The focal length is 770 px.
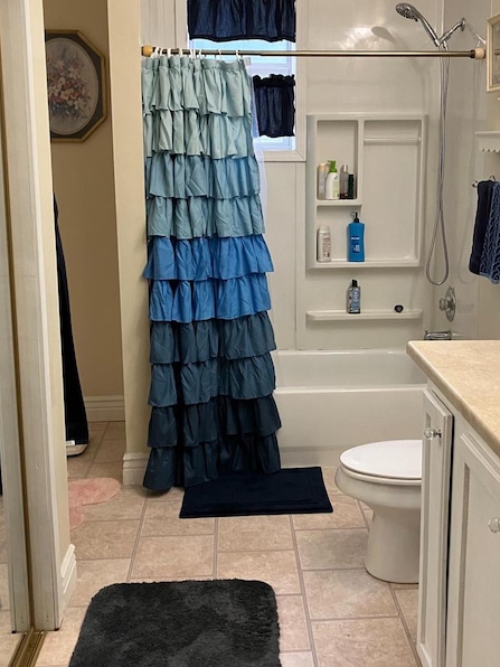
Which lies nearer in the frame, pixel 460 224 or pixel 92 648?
pixel 92 648

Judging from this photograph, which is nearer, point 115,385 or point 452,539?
point 452,539

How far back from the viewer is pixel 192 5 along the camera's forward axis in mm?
3822

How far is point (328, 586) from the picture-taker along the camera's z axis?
271cm

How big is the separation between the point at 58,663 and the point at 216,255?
166 centimetres

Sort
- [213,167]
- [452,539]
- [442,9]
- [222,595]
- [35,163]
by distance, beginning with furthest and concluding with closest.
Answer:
[442,9] > [213,167] > [222,595] > [35,163] > [452,539]

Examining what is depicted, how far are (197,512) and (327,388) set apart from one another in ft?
2.70

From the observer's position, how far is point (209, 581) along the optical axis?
2752 millimetres

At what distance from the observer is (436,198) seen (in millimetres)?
4055

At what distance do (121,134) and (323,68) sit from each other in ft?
4.17

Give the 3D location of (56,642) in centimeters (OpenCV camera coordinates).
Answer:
(-59, 94, 244)

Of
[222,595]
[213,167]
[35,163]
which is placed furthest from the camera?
[213,167]

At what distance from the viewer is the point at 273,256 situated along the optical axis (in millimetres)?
4131

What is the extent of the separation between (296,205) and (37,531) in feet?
7.48

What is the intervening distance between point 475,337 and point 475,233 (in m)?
0.60

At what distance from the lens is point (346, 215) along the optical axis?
162 inches

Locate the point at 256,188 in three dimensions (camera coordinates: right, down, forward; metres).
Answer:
(0.03, -0.63, 3.31)

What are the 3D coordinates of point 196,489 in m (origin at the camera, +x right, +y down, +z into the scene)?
(-0.23, 0.69, 3.46)

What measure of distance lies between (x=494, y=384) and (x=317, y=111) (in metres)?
2.46

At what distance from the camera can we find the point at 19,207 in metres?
2.23

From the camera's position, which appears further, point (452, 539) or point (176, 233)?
point (176, 233)

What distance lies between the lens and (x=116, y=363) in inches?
170

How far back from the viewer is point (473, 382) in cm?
189
